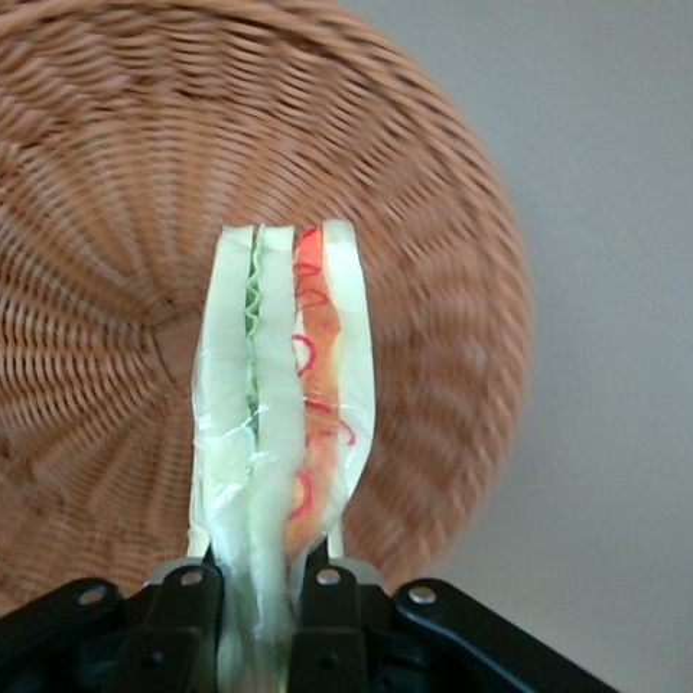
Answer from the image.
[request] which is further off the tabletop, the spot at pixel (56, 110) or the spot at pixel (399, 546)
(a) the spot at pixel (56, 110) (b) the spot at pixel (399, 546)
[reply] (b)
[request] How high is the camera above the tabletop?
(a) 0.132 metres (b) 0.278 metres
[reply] (b)
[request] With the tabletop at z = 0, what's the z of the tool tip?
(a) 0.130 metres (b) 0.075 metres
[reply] (a)
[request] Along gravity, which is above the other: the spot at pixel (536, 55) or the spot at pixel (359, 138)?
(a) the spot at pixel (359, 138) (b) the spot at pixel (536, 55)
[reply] (a)
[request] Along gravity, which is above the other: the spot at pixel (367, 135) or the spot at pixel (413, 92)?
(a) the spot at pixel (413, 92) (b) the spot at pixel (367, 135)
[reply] (a)
